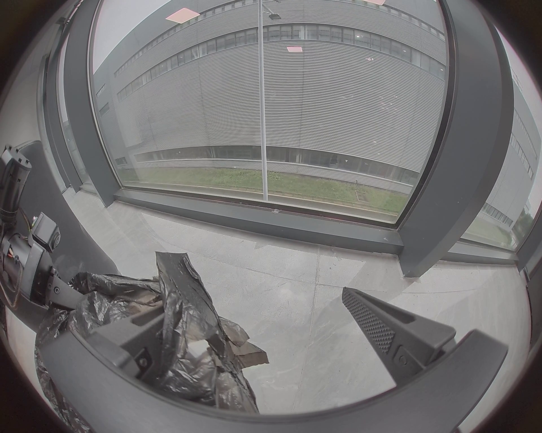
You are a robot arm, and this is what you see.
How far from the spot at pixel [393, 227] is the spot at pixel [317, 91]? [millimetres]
441
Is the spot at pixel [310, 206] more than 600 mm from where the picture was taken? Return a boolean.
false
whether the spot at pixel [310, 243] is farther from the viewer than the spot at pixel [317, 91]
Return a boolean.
true
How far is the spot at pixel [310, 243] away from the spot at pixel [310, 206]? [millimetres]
114
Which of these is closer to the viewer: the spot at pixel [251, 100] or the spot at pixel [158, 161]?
spot at pixel [251, 100]
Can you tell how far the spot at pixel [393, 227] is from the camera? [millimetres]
378
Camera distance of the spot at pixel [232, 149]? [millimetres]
392
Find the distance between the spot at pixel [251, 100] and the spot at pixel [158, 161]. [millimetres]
446
